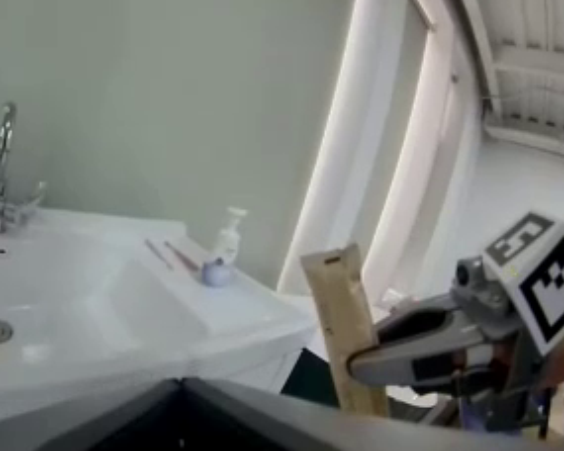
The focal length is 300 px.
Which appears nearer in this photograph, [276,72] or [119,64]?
[119,64]

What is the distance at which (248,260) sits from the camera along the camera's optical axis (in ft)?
4.465

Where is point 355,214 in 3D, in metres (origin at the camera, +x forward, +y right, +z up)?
(1.622, 0.378, 0.056)

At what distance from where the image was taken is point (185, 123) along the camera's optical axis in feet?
2.959

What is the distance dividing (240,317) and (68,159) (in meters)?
0.614

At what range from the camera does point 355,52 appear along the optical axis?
1456 millimetres

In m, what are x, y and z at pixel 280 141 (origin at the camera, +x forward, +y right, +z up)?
(1.275, 0.001, 0.353)

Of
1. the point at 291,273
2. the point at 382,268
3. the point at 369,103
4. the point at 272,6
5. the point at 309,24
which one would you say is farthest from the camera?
the point at 382,268

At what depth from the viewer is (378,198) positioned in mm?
2165

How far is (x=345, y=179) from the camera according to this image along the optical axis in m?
1.481

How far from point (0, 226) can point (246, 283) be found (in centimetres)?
54.0

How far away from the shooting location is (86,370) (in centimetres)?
21.7

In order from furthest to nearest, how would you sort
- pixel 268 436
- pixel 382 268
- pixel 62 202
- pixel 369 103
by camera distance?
pixel 382 268, pixel 369 103, pixel 62 202, pixel 268 436

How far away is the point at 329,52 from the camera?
53.74 inches

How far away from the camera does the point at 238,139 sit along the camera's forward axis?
109.5 cm

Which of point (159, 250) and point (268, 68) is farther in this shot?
point (268, 68)

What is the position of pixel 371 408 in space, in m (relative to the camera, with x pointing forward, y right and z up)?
(0.242, 0.085, -0.152)

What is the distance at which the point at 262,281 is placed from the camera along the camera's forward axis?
4.926 feet

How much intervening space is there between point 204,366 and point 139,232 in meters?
0.499

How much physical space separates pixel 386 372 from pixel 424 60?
102.06 inches

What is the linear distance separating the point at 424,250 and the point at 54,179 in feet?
9.543

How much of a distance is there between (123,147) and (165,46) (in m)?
0.335

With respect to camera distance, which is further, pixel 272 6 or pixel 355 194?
pixel 355 194
